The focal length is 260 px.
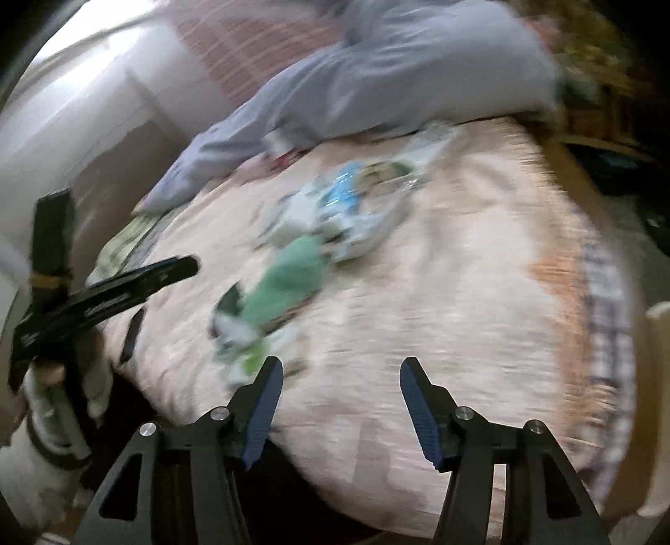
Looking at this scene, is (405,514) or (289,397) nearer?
(405,514)

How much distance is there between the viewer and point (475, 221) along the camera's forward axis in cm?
21.6

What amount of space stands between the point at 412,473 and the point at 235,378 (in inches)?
6.42

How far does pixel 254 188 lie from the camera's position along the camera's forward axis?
57.4 centimetres

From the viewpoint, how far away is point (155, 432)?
0.062 m

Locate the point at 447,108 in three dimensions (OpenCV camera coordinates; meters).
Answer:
(0.149, -0.253, 0.258)

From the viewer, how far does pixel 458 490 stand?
0.149ft

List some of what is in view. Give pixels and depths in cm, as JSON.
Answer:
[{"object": "blurred mint wrapper", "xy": [289, 277], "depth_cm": 26.0}]

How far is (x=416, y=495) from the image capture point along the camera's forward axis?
118 mm

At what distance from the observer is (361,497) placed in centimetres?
13.5

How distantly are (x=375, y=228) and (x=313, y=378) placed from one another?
15.6 cm

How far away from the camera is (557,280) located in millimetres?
137

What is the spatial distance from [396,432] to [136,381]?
1.701ft

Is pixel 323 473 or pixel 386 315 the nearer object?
pixel 323 473

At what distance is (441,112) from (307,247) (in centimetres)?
26.5

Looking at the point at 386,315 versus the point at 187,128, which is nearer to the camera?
the point at 386,315

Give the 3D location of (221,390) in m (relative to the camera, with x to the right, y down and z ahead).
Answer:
(-0.126, 0.103, 0.250)

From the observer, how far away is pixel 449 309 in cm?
17.6
